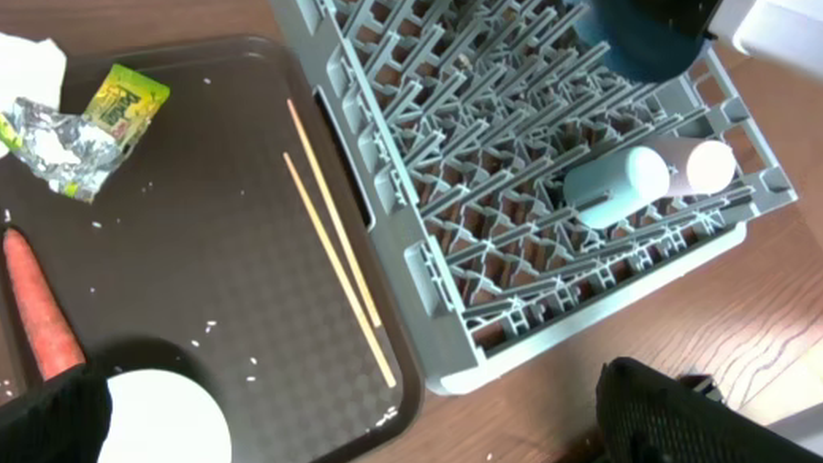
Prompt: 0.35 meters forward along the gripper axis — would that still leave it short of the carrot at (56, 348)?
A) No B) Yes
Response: A

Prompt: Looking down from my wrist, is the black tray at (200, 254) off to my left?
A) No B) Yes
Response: B

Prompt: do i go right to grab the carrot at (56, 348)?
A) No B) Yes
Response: A

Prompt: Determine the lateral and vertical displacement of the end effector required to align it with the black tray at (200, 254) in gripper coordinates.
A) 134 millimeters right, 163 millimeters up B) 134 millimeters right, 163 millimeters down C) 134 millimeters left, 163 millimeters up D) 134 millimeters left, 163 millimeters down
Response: D

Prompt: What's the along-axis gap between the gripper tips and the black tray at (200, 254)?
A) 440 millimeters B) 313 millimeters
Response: B

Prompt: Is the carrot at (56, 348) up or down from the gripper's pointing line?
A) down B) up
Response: A

